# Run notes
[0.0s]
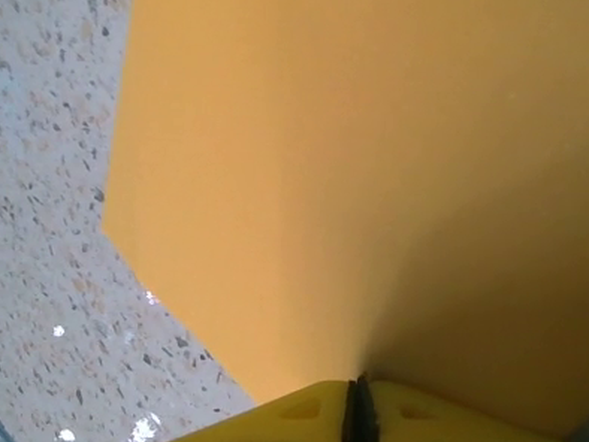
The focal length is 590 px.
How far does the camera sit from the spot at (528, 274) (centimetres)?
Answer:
6.8 cm
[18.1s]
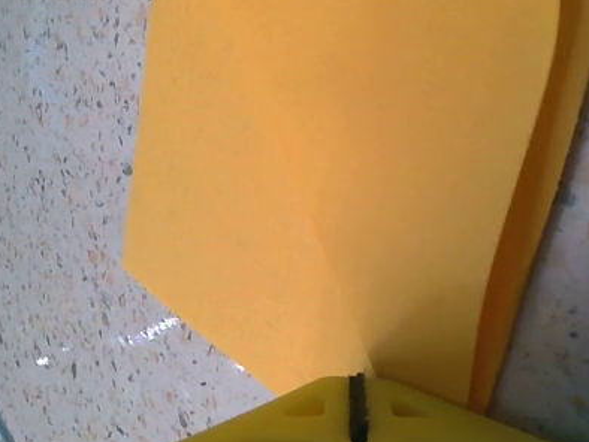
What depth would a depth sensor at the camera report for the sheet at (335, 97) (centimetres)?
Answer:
9.0 cm
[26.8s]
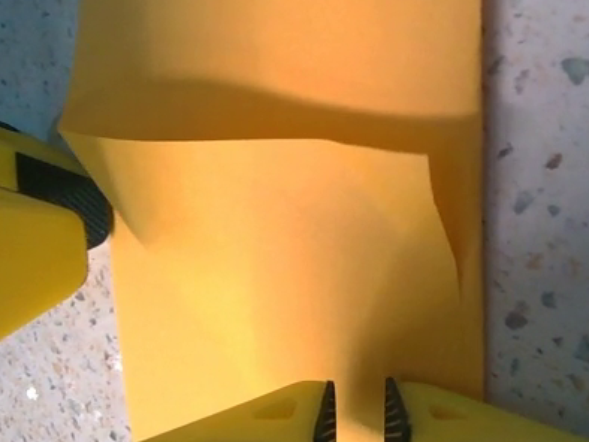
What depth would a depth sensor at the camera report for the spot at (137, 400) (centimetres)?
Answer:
15.4 cm
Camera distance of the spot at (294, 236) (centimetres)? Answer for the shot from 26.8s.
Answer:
10.1 cm
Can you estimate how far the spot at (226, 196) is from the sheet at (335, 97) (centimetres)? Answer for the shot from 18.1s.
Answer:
3.6 cm
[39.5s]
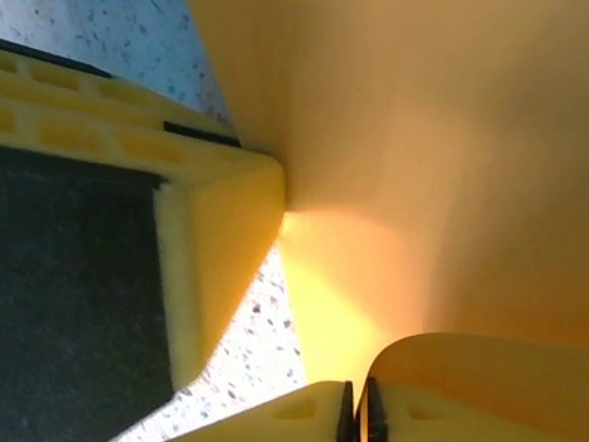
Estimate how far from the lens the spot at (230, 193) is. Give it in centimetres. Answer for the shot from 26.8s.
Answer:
11.1 cm
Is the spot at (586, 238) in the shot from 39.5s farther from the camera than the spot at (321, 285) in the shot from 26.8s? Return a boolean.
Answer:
false
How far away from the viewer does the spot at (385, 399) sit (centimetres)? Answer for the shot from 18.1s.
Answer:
8.1 cm
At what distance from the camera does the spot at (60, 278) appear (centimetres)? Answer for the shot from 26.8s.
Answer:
11.0 cm
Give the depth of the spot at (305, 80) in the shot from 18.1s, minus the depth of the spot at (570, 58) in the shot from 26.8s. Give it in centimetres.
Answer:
2.7 cm
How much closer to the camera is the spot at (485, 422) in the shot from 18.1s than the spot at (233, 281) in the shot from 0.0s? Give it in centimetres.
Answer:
3.6 cm
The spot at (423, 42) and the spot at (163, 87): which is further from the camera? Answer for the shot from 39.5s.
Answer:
the spot at (163, 87)
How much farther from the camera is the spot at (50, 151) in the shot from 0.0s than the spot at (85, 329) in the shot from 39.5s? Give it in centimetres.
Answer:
6.9 cm
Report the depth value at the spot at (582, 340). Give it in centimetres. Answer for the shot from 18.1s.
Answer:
6.9 cm
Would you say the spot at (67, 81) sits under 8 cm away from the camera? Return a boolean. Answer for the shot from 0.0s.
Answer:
false
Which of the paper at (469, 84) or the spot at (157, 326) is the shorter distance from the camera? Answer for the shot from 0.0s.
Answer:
the paper at (469, 84)
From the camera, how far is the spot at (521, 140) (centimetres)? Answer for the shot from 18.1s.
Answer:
6.9 cm
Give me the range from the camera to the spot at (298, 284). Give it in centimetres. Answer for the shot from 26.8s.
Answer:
10.4 cm
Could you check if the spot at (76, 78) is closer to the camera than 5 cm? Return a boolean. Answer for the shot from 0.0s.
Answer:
false
